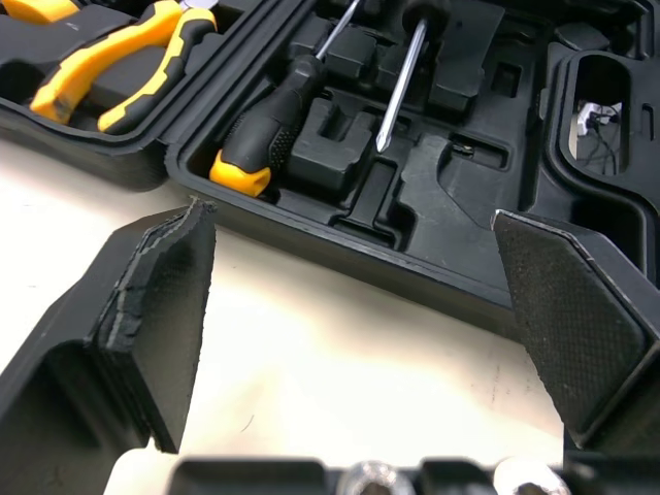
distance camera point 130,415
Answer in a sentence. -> As far as I can tell, point 130,415 is 63 millimeters from the camera.
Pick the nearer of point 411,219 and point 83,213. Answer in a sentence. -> Between point 411,219 and point 83,213, the one closer to the camera is point 411,219.
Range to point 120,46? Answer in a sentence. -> The depth at point 120,46 is 187 millimeters.
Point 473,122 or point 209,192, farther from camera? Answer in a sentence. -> Of point 473,122 and point 209,192, the one with the larger depth is point 473,122.
